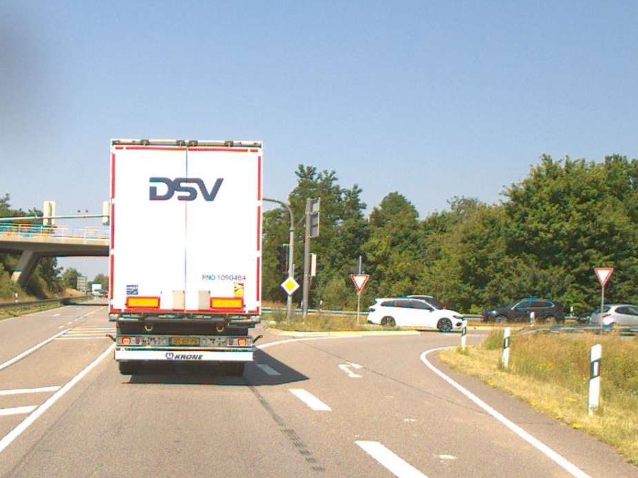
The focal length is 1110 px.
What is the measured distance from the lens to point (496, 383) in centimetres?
2088

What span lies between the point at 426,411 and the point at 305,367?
924 centimetres

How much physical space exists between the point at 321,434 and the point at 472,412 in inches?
144

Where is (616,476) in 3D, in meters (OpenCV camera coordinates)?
(2.59, 2.00, 10.05)

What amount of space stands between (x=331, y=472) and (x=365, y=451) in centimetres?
138

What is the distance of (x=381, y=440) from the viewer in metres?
12.0

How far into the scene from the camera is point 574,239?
72063mm

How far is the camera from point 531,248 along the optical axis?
3010 inches

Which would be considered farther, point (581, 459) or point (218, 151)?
point (218, 151)

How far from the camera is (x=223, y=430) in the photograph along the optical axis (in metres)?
12.4

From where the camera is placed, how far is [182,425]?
12.9 metres

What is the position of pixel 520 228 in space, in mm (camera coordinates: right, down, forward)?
(12891, -606, 73876)

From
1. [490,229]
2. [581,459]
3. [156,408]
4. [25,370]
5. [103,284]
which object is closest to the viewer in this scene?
[581,459]

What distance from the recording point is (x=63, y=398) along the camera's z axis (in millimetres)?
15394

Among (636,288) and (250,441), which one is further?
(636,288)

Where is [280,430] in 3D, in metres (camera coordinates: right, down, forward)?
(-0.45, 2.13, 12.94)

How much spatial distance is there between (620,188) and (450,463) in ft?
220

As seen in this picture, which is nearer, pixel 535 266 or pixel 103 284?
pixel 103 284

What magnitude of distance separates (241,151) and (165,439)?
26.3ft

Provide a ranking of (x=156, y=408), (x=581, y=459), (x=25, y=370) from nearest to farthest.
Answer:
(x=581, y=459), (x=156, y=408), (x=25, y=370)

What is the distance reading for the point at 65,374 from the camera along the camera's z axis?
2022cm

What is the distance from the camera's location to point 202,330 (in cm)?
2029

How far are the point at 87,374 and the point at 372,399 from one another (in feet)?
20.4
